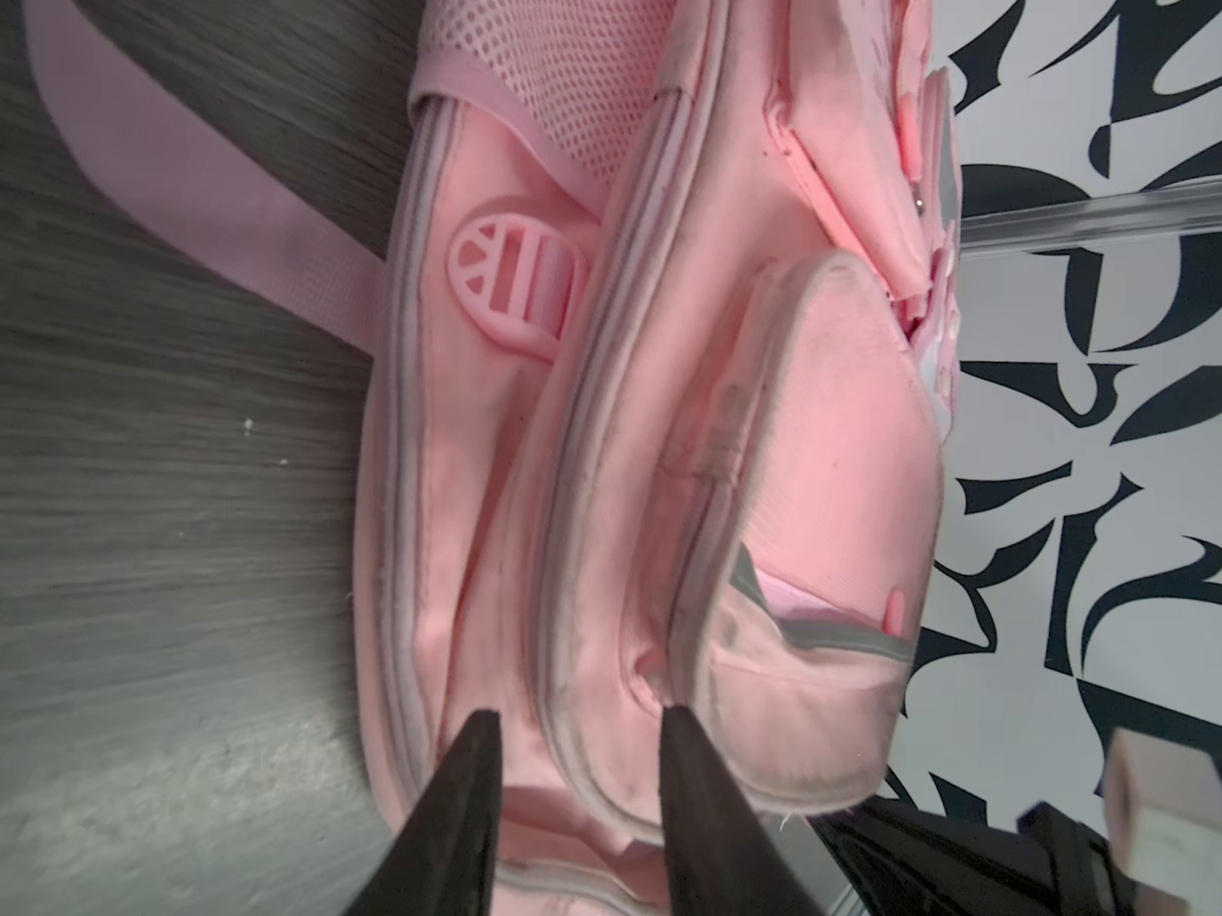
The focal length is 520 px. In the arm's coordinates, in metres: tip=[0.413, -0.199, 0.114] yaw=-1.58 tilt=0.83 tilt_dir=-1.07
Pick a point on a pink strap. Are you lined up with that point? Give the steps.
Pink strap: at (201, 161)
Going straight down, the gripper lands at: (432, 653)
Offset right in the picture ~ -0.034 m
Offset up in the picture ~ 0.112 m
Picture right, in the arm's axes = (cos(yaw), sin(yaw)) = (cos(-1.58), sin(-1.58)) = (-0.009, -1.000)
Picture up, in the arm's axes = (-sin(yaw), cos(yaw)) = (1.000, -0.009)
Move = offset right * picture right + offset up * picture up = -0.034 * (-0.009, -1.000) + 0.112 * (1.000, -0.009) = (0.112, 0.033) m
Goal = tip + move = (0.413, -0.199) + (0.112, 0.033) = (0.525, -0.166) m
Distance to move = sqrt(0.112**2 + 0.033**2) = 0.117 m
Lined up (within 0.02 m)? 0.117 >= 0.02, so no
